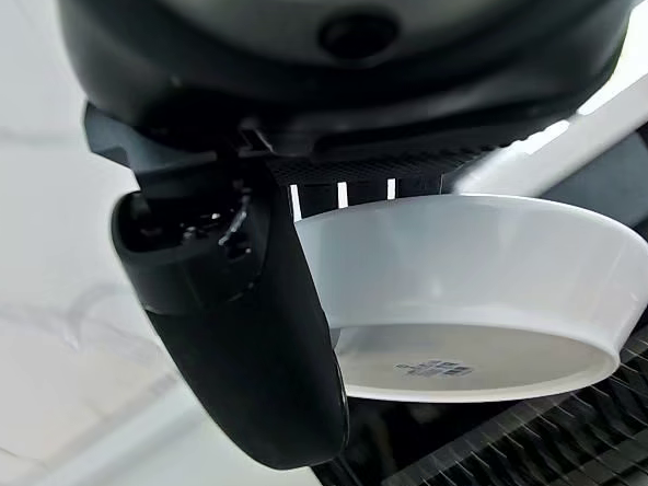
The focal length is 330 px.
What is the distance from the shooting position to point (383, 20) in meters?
0.043

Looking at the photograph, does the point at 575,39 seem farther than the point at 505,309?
No

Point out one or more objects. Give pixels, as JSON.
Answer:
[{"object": "white dish", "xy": [488, 299]}]

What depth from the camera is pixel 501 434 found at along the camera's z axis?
379 millimetres

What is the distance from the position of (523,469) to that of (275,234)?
0.477m

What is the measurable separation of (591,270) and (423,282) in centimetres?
5.9

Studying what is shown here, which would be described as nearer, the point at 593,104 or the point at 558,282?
the point at 558,282

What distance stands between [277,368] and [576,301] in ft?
0.346

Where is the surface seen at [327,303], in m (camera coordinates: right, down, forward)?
(0.001, 0.020, 0.109)

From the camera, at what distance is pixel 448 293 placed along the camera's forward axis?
0.353ft

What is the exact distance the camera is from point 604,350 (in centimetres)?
12.5

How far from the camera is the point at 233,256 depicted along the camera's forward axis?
59mm

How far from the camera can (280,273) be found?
0.066 meters

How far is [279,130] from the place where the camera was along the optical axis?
0.182ft

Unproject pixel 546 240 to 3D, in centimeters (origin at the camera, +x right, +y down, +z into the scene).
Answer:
(7.2, -0.1, 10.8)

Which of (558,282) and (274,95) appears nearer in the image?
(274,95)

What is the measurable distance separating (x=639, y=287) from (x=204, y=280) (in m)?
0.153

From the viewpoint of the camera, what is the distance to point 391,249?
0.112 metres
